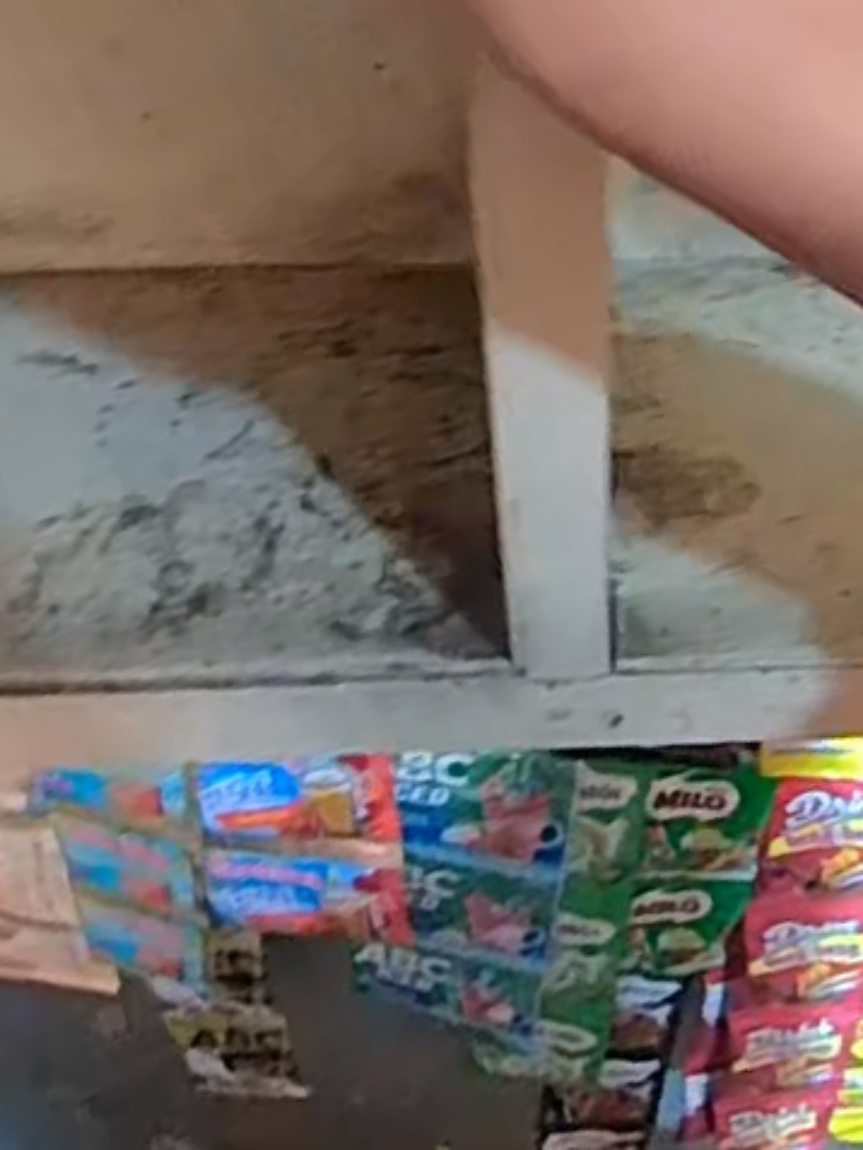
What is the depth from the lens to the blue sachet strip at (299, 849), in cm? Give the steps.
Opposite edges: (198, 857), (404, 857)
True span parallel to the image plane ≈ 10.9 cm
Span in the image = 404 - 198 = 206 px
Focal length ≈ 1340 px
Distance from the camera = focal length * true span / span in the image = 1340 * 10.9 / 206 = 70.9 cm
